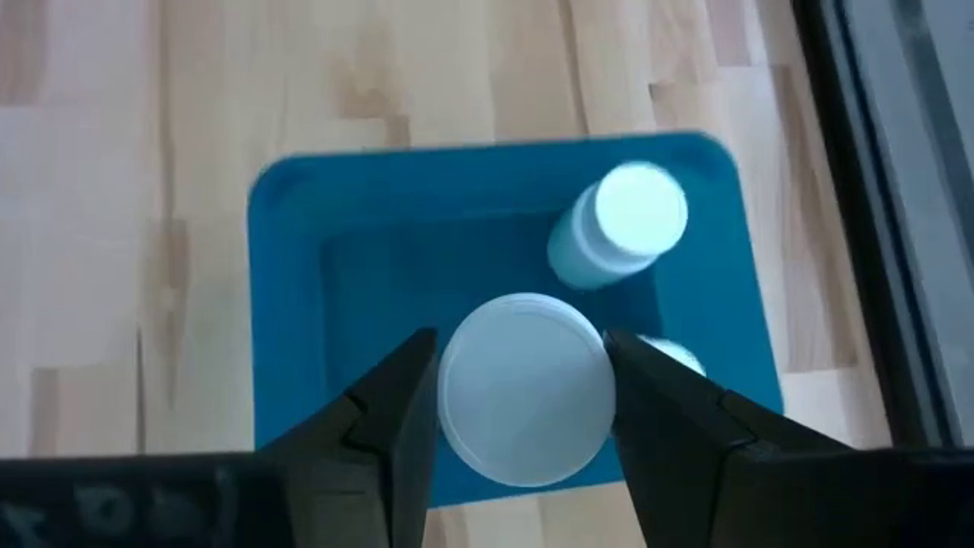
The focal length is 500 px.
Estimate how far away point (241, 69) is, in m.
0.26
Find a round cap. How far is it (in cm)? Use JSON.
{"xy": [525, 367], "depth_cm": 9.8}
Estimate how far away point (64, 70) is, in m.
0.25
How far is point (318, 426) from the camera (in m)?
0.07
